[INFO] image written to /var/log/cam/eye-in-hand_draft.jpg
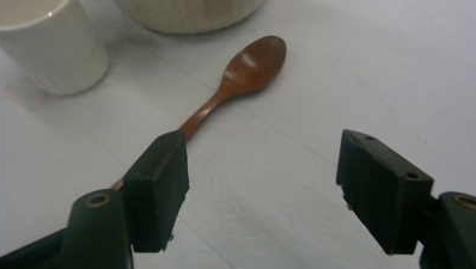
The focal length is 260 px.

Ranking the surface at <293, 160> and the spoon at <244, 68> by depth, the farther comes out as the spoon at <244, 68>.
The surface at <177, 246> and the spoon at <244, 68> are 5.6 in apart.
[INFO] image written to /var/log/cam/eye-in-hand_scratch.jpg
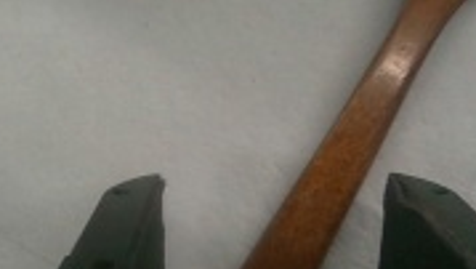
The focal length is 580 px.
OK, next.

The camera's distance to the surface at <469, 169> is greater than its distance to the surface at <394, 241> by 1.3 in.
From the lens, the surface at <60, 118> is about 5.0 in away.
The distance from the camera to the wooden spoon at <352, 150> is 4.5 in.
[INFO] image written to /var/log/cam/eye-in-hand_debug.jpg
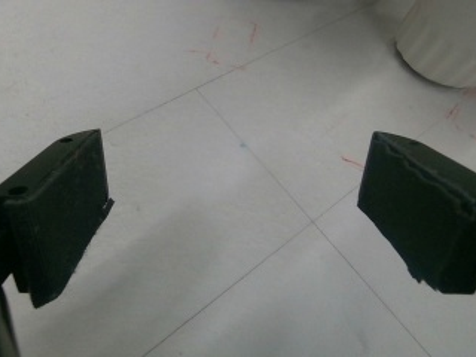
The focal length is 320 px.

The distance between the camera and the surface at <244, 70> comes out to 7.4 in.
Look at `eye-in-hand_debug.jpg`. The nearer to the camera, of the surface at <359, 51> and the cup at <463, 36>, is the cup at <463, 36>.
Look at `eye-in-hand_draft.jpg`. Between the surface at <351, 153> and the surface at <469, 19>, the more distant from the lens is the surface at <469, 19>.
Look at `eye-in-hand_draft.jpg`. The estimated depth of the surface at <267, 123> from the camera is 7.9 in.
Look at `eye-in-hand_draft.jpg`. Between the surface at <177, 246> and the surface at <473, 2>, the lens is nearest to the surface at <177, 246>.
